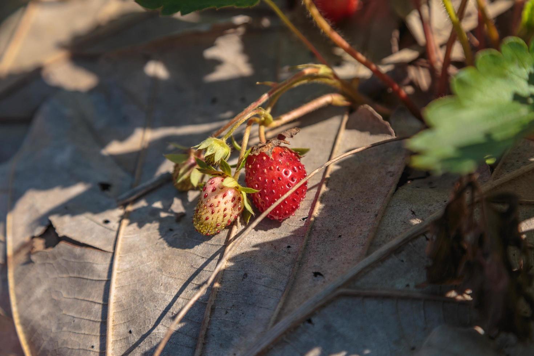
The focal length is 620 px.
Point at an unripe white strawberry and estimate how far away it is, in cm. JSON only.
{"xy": [217, 206], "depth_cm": 20.5}
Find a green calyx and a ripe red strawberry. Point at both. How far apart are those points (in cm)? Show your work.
Green calyx: pixel (228, 181), depth: about 20.7 cm
Ripe red strawberry: pixel (275, 180), depth: about 20.7 cm
Difference in the image plane: about 1.6 cm
Depth difference = 20.7 - 20.7 = 0.0 cm
Straight-line distance = sqrt(difference in the image plane^2 + depth difference^2) = sqrt(1.6^2 + 0.0^2) = 1.6 cm
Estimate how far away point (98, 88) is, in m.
0.29
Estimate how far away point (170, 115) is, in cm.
27.4
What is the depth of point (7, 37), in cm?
32.6
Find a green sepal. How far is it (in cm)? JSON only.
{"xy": [214, 150], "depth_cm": 20.7}
